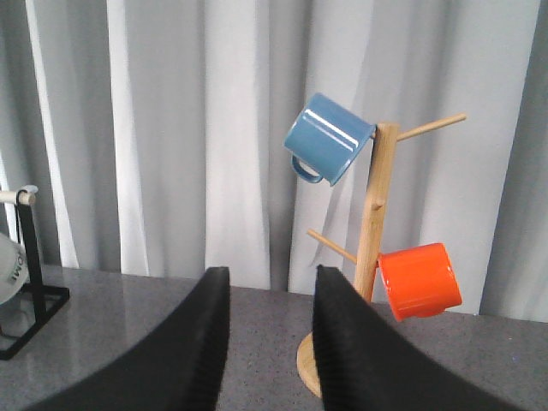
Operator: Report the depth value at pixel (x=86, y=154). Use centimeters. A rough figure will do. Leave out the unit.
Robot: 64
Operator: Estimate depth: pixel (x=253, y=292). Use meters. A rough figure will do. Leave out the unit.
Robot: 0.64
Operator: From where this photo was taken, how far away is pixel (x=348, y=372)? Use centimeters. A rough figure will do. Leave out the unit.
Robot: 8
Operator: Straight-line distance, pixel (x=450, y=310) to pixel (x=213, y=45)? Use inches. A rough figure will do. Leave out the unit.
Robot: 20
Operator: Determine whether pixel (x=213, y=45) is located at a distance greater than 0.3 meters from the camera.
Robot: yes
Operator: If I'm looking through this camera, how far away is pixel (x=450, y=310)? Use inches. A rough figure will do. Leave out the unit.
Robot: 24
